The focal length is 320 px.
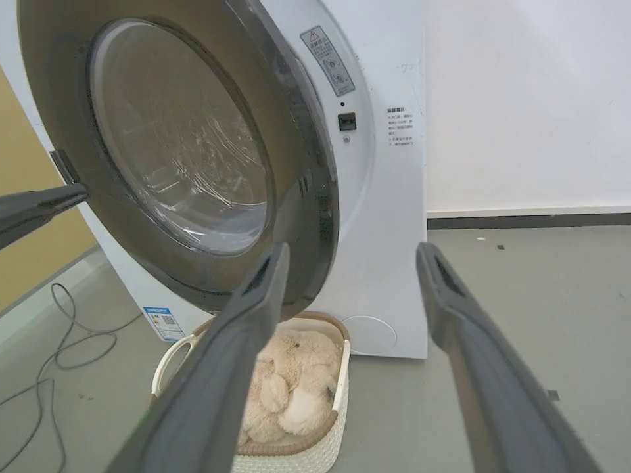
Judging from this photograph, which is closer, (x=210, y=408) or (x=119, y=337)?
(x=210, y=408)

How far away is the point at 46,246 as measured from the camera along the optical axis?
107.2 centimetres

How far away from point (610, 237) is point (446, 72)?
2.154ft

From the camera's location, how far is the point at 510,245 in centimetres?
87.7

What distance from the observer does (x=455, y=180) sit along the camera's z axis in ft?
2.953

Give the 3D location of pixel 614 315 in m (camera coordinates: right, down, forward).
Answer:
(0.638, 0.171, 0.612)

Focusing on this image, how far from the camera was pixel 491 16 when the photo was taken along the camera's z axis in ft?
2.224

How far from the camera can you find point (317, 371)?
0.491 meters

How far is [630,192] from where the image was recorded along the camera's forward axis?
2.578ft

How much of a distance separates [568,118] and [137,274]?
41.93 inches

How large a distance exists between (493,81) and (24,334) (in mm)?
1483

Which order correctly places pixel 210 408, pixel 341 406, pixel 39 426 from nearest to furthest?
pixel 210 408 < pixel 341 406 < pixel 39 426

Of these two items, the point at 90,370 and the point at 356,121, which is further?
the point at 90,370

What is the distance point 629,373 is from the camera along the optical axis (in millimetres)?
508

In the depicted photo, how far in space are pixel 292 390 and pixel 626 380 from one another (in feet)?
1.924

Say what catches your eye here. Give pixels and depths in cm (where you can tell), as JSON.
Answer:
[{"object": "door", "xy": [305, 236]}, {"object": "washing machine", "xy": [380, 197], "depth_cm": 43.9}]

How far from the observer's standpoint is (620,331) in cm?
57.7

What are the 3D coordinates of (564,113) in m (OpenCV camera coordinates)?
(0.626, -0.310, 0.737)
